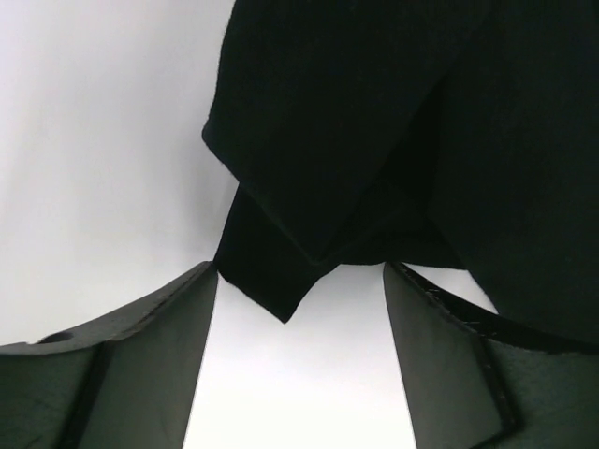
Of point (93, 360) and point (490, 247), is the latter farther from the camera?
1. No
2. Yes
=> 2. Yes
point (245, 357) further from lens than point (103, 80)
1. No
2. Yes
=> 2. Yes
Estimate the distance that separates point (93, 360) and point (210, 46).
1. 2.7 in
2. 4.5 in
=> 2. 4.5 in
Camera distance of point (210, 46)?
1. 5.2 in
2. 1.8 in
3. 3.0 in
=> 1. 5.2 in
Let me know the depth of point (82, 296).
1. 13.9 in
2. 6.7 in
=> 2. 6.7 in
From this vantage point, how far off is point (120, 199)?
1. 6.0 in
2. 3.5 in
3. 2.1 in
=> 1. 6.0 in
